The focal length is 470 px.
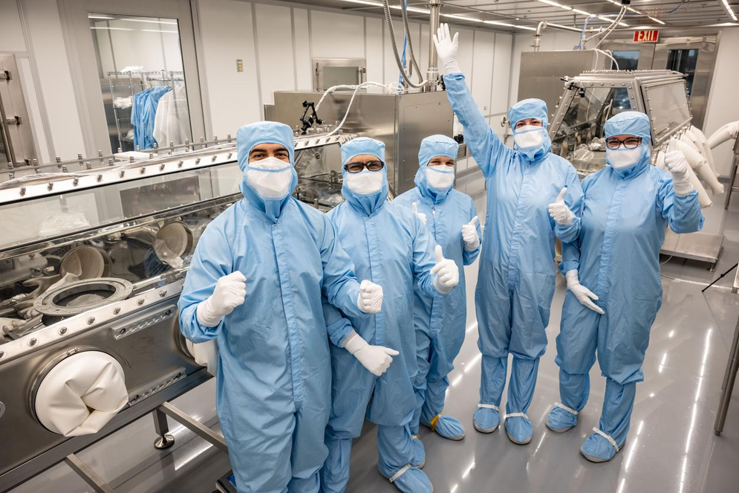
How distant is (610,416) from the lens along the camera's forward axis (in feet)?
6.63

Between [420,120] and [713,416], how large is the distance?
218 cm

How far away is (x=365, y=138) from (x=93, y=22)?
2687 millimetres

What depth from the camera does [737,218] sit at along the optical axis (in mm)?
5308

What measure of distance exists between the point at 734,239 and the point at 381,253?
4745 millimetres

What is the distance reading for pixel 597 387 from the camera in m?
2.56

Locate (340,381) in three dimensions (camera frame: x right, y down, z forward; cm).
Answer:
(-10, 46, 159)

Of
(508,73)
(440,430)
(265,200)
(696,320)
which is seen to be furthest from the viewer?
(508,73)

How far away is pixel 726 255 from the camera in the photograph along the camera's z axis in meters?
4.28

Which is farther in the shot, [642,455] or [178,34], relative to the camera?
[178,34]

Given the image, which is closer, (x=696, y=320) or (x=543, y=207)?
(x=543, y=207)

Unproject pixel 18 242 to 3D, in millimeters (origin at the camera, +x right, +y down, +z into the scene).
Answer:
(-1127, -12, 1500)

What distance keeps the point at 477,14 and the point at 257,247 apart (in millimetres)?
4995

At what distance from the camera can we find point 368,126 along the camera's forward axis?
2.76 meters

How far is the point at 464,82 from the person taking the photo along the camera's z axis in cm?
205

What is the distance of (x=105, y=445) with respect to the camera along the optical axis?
2176mm

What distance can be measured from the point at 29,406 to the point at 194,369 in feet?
1.64

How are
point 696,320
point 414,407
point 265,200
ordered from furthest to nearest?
1. point 696,320
2. point 414,407
3. point 265,200

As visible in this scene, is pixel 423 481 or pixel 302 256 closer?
pixel 302 256

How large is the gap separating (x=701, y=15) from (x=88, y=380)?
7.05 metres

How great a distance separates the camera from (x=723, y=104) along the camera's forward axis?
674 centimetres

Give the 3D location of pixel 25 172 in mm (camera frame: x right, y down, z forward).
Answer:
(-1255, -271, 1703)

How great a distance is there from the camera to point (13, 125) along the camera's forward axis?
9.44 feet
